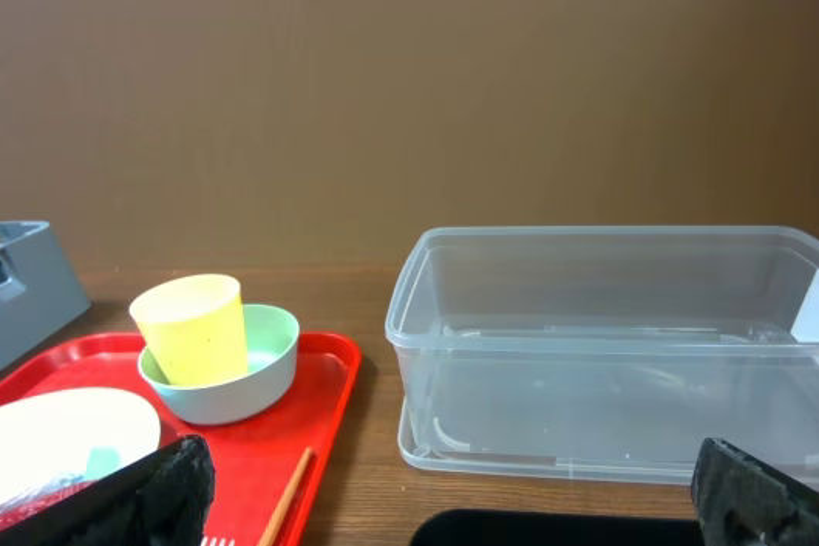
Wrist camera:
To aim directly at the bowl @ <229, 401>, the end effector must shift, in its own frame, down.
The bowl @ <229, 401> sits 35.7 cm from the camera.
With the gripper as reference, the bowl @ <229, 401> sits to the left.
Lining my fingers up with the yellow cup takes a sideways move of 19.5 cm left.
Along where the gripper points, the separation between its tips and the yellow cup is 24.7 cm.
